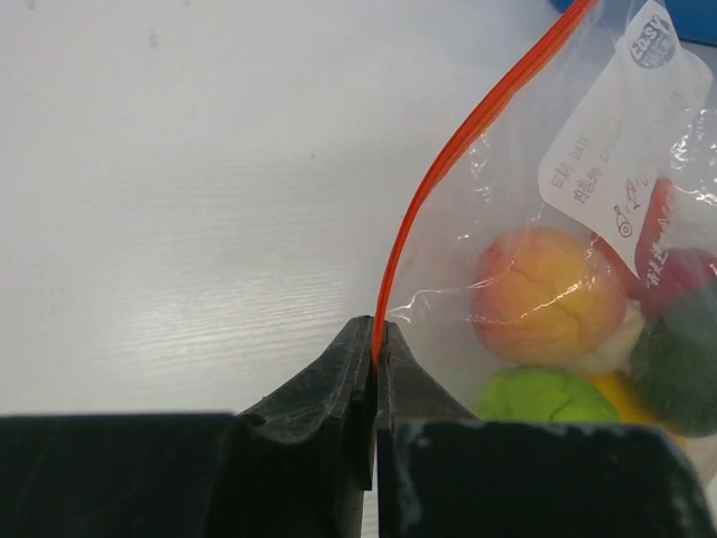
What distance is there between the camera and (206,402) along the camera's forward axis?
0.929 ft

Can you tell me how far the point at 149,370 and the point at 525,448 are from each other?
28.7 centimetres

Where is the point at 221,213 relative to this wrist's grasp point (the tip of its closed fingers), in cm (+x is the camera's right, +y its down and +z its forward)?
(-9.0, -5.2, 15.8)

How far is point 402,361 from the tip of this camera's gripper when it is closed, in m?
0.042

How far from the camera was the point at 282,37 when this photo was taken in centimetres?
33.8

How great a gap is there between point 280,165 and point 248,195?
0.095 feet

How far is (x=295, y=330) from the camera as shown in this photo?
0.974ft

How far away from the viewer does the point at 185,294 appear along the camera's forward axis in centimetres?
29.5

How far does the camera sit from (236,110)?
0.324 meters

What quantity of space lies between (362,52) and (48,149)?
20.9 centimetres

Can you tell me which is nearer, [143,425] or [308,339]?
[143,425]

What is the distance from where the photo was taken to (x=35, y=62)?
1.039 feet

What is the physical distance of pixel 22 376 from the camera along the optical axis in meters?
0.277

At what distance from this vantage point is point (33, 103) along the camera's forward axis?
0.311 metres

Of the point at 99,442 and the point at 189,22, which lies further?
the point at 189,22

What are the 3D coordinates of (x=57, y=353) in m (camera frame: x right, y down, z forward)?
(-0.167, 0.047, 0.281)

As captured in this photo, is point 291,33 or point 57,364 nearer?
point 57,364

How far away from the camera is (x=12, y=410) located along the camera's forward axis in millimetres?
273

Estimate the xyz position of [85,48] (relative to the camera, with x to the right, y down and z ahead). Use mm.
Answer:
(-173, -140, 322)

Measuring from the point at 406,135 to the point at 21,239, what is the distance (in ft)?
0.793

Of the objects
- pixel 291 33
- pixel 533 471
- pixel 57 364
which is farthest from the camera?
pixel 291 33

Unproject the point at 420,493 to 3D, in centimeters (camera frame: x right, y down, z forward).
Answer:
(0.4, 1.4, 3.0)

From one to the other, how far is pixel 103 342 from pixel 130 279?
38 millimetres

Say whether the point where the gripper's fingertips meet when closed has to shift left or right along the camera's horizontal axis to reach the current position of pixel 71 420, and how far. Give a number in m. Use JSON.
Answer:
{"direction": "left", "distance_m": 0.026}

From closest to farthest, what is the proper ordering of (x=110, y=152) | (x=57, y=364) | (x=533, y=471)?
(x=533, y=471), (x=57, y=364), (x=110, y=152)

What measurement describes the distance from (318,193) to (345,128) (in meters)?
0.050

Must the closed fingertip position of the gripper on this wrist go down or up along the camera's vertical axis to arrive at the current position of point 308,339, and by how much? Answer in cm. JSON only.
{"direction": "down", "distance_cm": 2.4}
